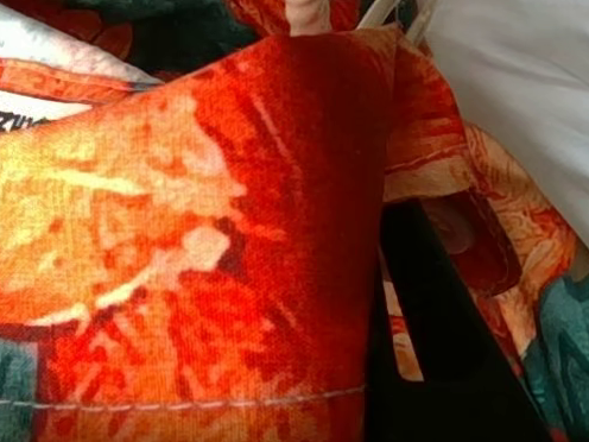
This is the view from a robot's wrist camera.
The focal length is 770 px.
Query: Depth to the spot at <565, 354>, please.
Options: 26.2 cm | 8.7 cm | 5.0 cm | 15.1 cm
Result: 26.2 cm
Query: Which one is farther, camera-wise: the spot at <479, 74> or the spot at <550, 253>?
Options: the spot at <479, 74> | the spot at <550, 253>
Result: the spot at <479, 74>
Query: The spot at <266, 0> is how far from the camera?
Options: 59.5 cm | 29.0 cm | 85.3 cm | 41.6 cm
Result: 29.0 cm
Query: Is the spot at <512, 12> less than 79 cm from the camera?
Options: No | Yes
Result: Yes
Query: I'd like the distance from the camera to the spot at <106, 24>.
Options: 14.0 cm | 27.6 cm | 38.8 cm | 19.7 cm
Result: 27.6 cm
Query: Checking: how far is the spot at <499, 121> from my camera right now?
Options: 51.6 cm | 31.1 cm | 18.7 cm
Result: 31.1 cm
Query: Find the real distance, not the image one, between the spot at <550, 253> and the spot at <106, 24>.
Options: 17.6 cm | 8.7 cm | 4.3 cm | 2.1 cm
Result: 17.6 cm
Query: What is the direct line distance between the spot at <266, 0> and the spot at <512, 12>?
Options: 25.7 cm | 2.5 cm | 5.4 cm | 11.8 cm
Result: 11.8 cm
